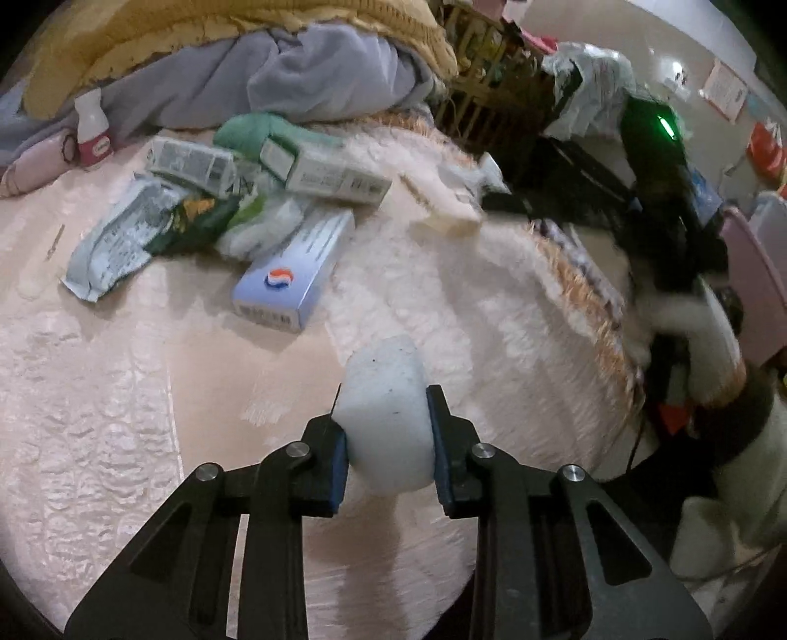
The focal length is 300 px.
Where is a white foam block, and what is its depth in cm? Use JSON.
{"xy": [381, 409], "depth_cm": 8.7}
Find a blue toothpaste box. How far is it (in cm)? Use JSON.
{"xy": [277, 294], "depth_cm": 16.4}
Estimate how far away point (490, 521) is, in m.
0.05
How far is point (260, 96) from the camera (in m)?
0.24
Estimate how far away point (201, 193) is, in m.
0.20
